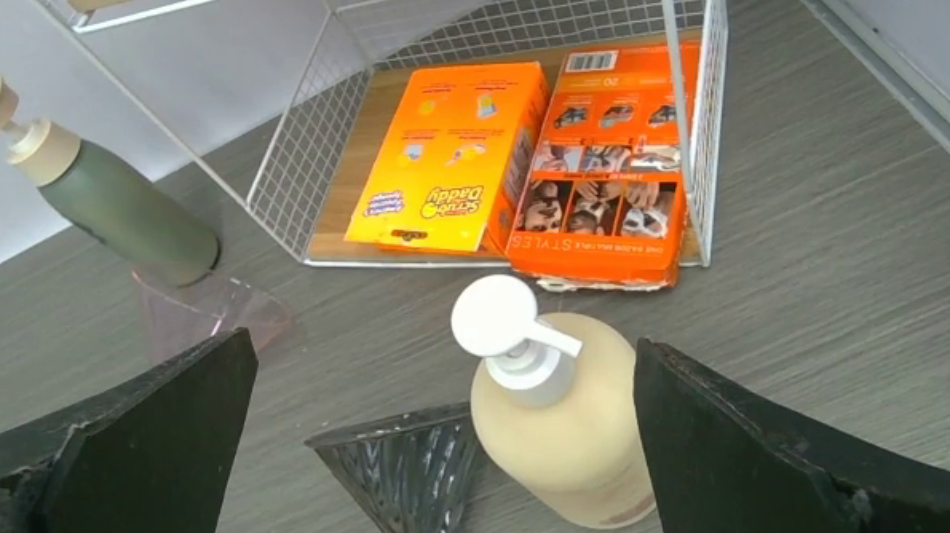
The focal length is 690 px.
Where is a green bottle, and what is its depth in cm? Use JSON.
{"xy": [98, 193], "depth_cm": 49.8}
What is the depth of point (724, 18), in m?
0.47
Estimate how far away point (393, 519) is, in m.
0.36
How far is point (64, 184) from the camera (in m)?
0.49
